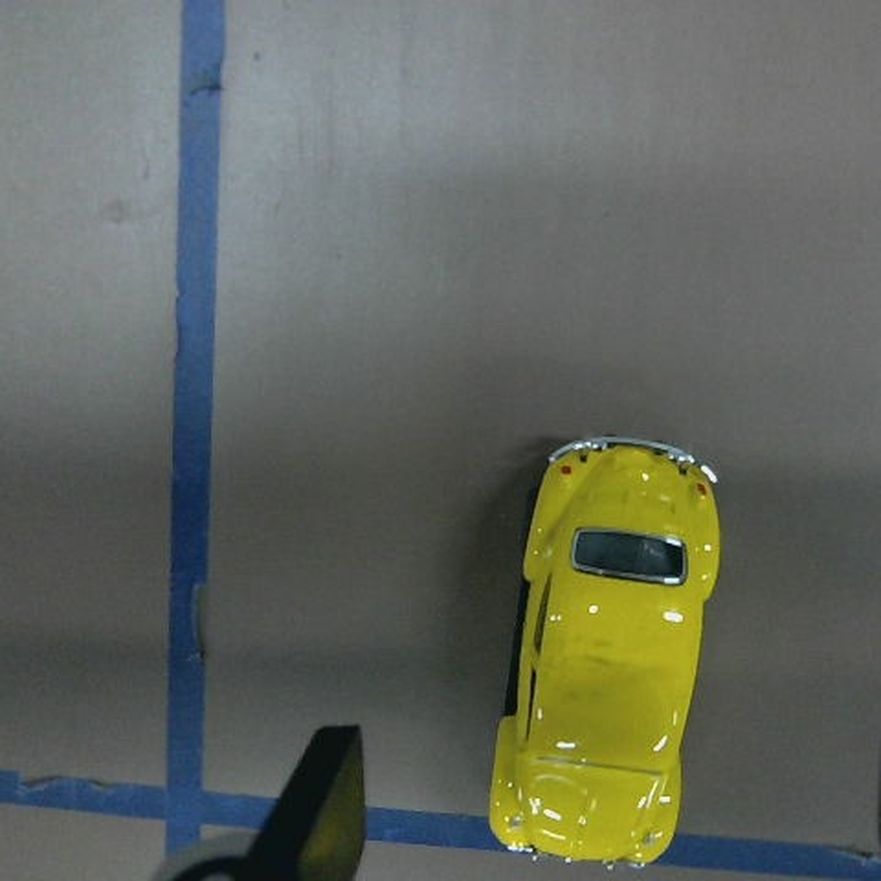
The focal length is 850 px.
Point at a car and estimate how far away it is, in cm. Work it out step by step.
Pixel: (623, 536)
Endpoints: (517, 635), (696, 663)
Span in the image = √((696 − 517)² + (663 − 635)²) = 181 px
Physical span ≈ 4.1 cm
Distance = focal length × physical span / span in the image = 850 × 4.1 / 181 = 19.3 cm
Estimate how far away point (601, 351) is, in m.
0.21
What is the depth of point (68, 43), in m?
0.20
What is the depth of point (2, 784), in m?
0.23
